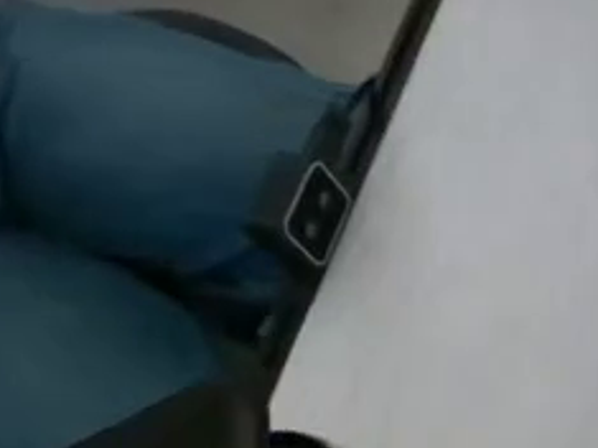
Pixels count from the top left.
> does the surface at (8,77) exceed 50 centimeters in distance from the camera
Yes.
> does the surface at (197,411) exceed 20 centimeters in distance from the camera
No.
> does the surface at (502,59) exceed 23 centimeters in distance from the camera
Yes.
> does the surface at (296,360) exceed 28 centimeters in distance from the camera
Yes.
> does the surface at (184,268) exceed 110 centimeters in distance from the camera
No.
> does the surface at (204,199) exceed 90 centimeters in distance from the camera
No.
